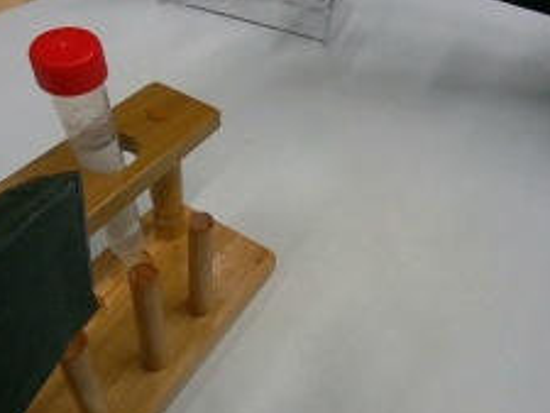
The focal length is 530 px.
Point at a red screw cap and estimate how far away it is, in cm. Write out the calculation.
Pixel: (67, 62)
Edges: (33, 61), (103, 61)
Apparent span = 103 − 33 = 70 px
True span ≈ 1.9 cm
Depth = focal length × true span ÷ apparent span = 530 × 1.9 ÷ 70 = 14.4 cm
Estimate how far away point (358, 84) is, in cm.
39.7
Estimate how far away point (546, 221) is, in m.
0.309
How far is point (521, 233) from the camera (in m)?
0.300
